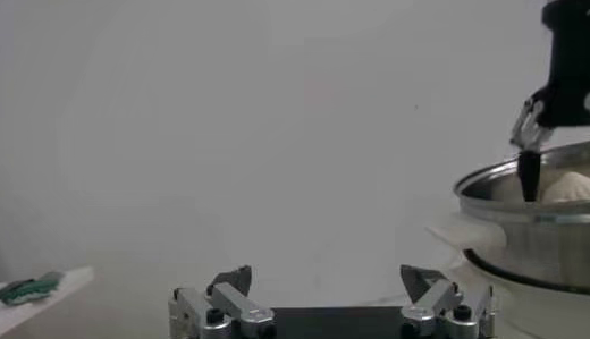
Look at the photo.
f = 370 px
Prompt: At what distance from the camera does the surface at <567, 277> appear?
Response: 10.9 inches

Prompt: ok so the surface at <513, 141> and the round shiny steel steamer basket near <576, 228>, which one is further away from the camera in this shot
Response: the surface at <513, 141>

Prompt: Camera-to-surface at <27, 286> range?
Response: 19.2 inches

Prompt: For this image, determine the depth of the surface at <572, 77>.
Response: 13.2 inches

